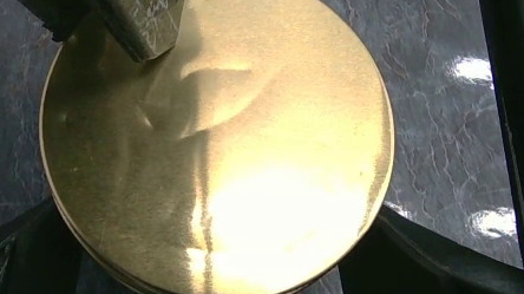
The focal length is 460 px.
**Question:** i wonder if the shiny gold metal lid is wider than 10 cm
1) No
2) Yes
**Answer:** 1) No

**Question:** What depth does the camera see the shiny gold metal lid at?
1) 16 cm
2) 10 cm
**Answer:** 2) 10 cm

